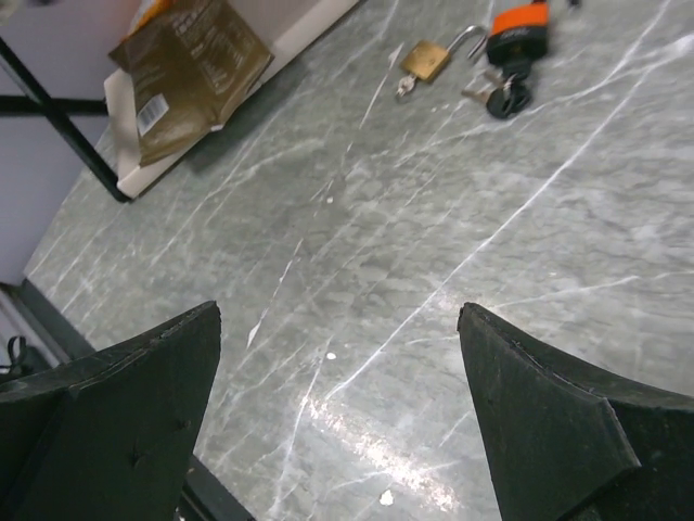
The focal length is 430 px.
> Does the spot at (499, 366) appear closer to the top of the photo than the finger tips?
no
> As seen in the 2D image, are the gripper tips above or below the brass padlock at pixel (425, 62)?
below
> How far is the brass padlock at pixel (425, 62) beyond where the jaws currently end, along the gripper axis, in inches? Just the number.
11.9
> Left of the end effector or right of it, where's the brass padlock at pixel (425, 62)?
right
